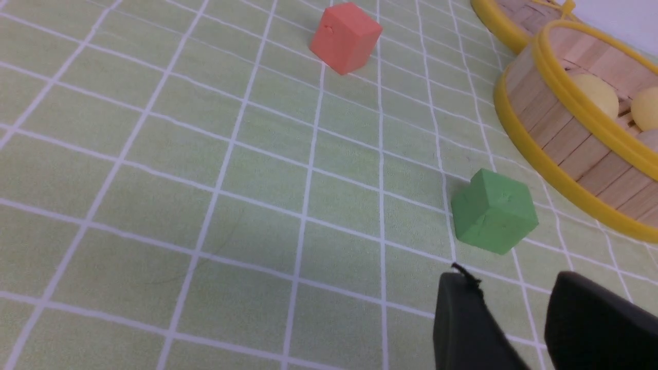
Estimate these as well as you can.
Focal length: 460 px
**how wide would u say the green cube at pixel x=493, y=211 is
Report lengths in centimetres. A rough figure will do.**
5 centimetres

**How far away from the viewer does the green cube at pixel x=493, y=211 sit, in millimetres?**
274 millimetres

